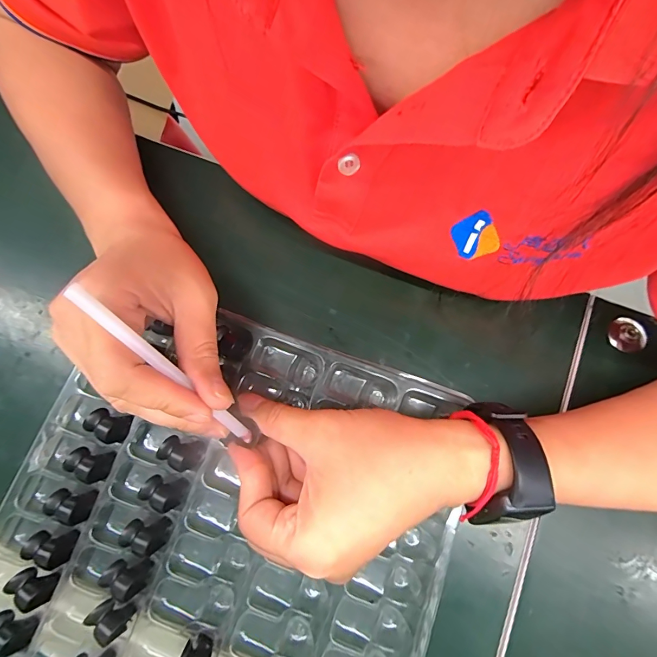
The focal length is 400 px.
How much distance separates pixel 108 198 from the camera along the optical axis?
0.235m

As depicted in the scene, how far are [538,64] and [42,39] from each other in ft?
0.985

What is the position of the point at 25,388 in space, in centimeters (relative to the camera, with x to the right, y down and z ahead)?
(-21.4, 4.2, 28.2)

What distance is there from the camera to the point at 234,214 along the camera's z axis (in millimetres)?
323

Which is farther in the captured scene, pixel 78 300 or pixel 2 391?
pixel 2 391

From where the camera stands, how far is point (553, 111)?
0.133 meters

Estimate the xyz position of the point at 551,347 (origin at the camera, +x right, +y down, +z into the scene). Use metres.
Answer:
(0.157, 0.013, 0.281)

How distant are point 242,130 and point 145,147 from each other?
114 millimetres

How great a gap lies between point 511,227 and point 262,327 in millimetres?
155

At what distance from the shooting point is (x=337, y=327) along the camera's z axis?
285mm

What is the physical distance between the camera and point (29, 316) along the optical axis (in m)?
0.290

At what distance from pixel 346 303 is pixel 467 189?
11.9cm

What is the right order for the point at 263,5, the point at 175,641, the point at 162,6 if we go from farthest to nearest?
the point at 175,641 → the point at 162,6 → the point at 263,5

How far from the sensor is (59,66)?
0.260 metres

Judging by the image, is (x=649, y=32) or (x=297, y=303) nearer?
(x=649, y=32)

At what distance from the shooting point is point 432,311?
28.6 cm

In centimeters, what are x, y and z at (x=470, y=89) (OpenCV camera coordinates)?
(5.2, -8.8, 14.8)

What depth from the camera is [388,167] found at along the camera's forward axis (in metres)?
0.205

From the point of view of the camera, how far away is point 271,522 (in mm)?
181

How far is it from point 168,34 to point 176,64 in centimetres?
1.6

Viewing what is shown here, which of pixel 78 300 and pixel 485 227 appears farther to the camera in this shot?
pixel 485 227

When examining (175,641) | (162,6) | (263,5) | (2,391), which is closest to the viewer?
(263,5)

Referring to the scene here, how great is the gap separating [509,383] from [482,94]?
0.627 feet
